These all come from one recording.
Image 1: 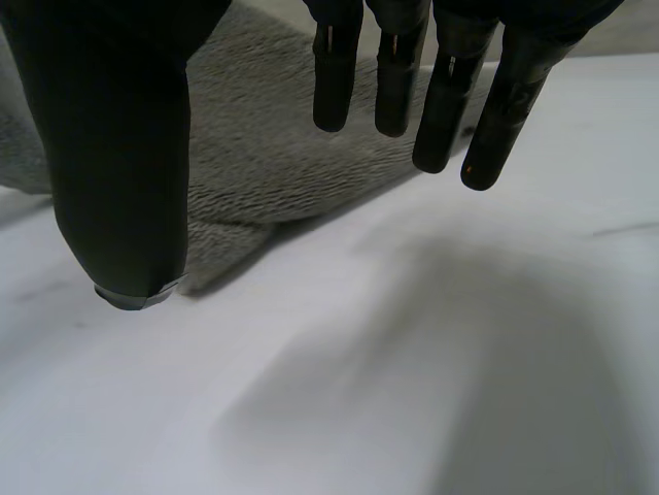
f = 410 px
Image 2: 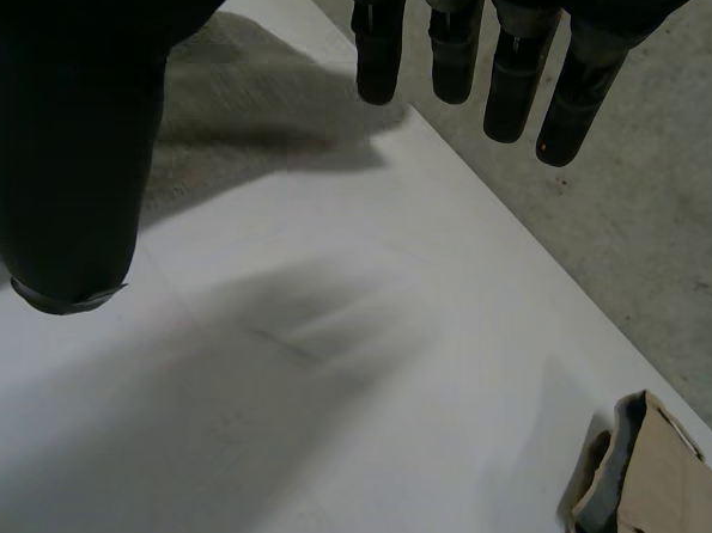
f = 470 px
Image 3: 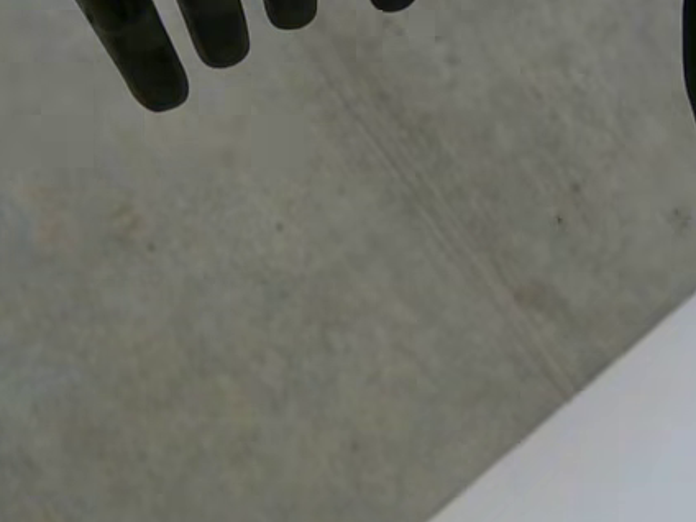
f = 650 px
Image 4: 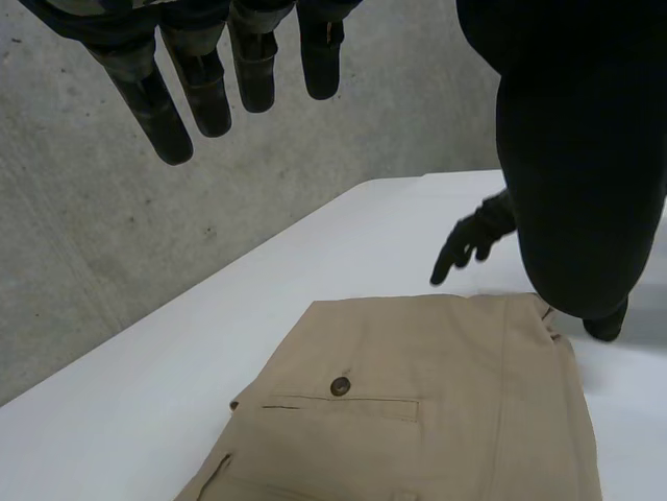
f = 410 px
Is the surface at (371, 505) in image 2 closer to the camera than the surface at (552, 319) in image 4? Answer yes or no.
Yes.
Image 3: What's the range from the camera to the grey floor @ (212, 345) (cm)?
Approximately 63.3 cm.
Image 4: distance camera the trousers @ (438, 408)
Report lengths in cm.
Approximately 30.1 cm.
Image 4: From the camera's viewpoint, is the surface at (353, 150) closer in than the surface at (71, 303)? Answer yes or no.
No.
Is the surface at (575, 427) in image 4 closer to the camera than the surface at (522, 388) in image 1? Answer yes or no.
No.
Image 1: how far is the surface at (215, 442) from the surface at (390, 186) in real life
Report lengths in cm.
Approximately 20.1 cm.
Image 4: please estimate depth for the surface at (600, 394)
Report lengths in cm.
Approximately 29.3 cm.
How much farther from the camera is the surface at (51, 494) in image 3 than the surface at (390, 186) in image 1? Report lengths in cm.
33.5 cm.
